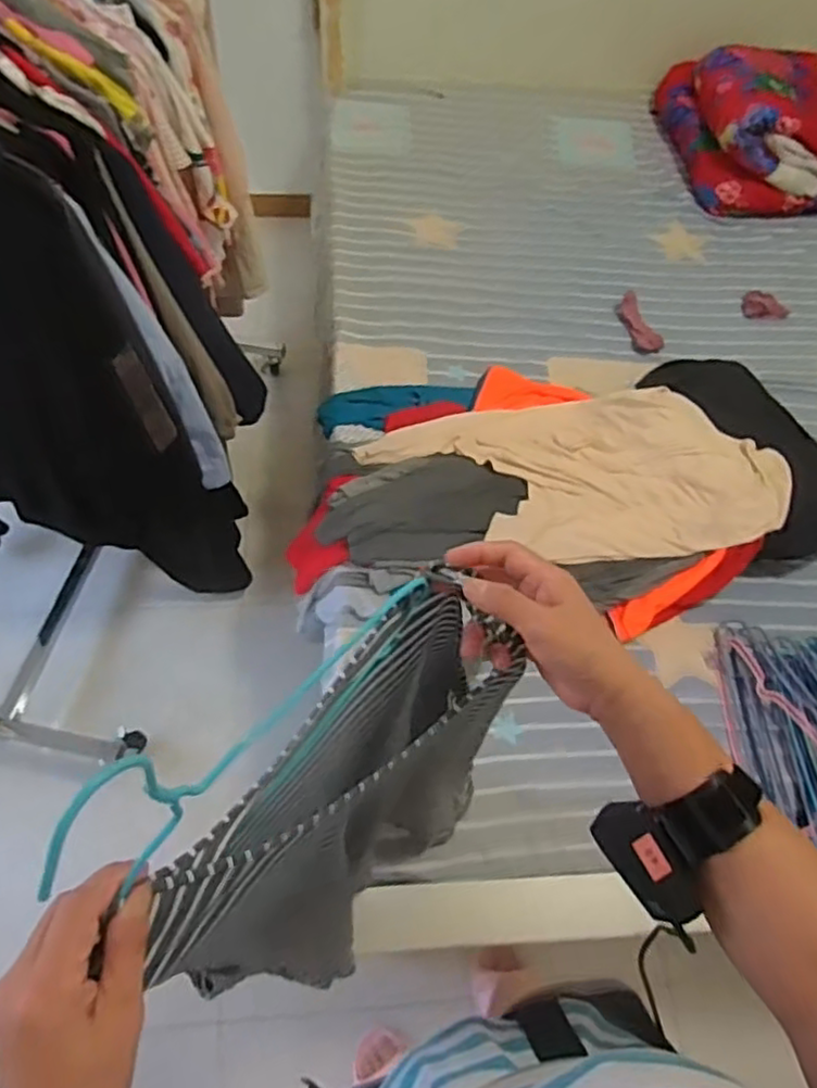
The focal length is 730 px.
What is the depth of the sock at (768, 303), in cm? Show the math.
Edge pixels: (740, 308), (788, 308)
Real size ≈ 10.7 cm
Size in the image = 788 - 740 = 48 px
Depth = focal length × real size / size in the image = 730 × 10.7 / 48 = 162.7 cm
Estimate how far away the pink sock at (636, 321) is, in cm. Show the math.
Edge pixels: (622, 295), (658, 353)
Real size ≈ 14.7 cm
Size in the image = √((658 - 622)² + (353 - 295)²) = 68 px
Depth = focal length × real size / size in the image = 730 × 14.7 / 68 = 157.8 cm
